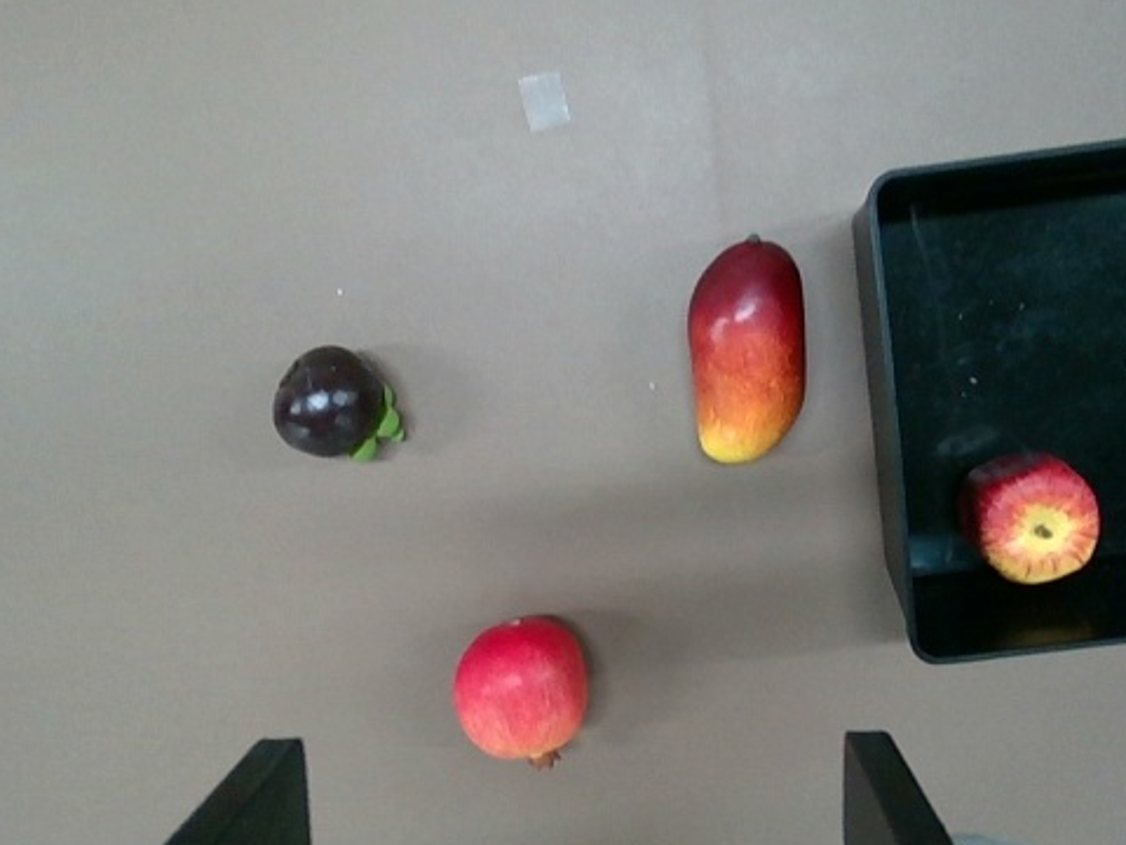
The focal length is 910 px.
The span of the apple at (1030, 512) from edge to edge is 6.8 centimetres.
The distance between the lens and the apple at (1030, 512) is 46.9 centimetres.
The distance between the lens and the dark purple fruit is 49.3 centimetres.
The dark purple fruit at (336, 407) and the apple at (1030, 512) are 37.2 centimetres apart.
